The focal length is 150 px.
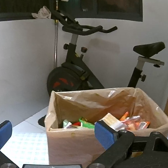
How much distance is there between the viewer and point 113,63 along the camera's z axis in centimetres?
136.6

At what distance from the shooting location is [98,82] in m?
1.216

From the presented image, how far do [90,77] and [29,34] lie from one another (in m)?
0.651

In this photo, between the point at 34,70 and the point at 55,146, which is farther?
the point at 34,70

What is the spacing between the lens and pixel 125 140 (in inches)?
3.50

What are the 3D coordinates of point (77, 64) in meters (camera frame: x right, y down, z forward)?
(-0.052, -0.162, 1.243)

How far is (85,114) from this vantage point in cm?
46.3

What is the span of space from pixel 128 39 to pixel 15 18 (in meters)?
1.009

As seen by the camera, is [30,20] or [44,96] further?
[44,96]

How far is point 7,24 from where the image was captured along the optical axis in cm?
98.6

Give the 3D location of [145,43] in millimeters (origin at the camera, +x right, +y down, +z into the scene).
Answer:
(531, -335, 1165)

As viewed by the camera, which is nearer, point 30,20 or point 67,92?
point 67,92

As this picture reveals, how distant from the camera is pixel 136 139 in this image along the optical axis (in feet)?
0.302

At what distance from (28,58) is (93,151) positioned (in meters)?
1.158

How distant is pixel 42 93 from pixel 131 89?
47.31 inches

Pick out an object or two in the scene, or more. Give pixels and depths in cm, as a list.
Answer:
- black exercise bike [87,71]: 122.6 cm
- cardboard box [75,144]: 27.4 cm
- white checked cloth [25,144]: 50.5 cm

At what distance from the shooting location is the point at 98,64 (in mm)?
1449

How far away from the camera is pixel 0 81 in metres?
1.037
